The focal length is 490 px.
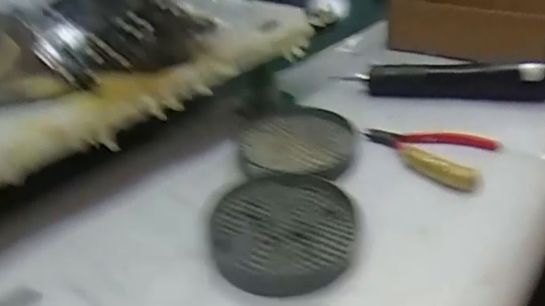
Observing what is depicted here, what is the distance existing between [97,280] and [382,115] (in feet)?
1.171

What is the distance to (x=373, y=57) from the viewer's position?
656 millimetres

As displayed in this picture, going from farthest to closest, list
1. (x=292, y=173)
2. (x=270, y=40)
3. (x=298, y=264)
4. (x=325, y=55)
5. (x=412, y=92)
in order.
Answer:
(x=325, y=55)
(x=412, y=92)
(x=270, y=40)
(x=292, y=173)
(x=298, y=264)

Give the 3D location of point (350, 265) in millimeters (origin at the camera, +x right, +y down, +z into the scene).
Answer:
(54, 79, 340)

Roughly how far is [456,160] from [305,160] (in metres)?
0.143

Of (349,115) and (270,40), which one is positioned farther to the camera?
(349,115)

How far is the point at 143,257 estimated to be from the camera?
1.160ft

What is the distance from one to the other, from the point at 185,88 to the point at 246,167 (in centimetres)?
8.4

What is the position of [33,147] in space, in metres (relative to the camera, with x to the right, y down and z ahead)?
(-0.166, -0.004, 0.338)

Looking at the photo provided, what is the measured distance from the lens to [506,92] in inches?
20.92

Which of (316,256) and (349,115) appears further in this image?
(349,115)

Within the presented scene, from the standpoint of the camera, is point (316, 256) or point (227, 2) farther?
point (227, 2)

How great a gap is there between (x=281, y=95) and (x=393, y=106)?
12.9 centimetres

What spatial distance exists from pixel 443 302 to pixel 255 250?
0.421ft

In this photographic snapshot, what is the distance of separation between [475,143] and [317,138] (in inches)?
5.89

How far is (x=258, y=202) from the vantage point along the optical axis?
1.270 feet

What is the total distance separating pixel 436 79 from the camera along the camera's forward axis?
0.545 metres

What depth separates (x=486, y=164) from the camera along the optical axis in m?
0.440

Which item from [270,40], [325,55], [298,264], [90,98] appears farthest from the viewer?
[325,55]

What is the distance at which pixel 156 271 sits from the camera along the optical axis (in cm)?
34.4

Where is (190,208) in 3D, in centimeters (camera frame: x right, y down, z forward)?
(-6.5, 4.4, 38.8)

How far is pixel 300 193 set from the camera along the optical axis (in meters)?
0.396

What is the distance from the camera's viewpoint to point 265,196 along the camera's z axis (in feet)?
1.290
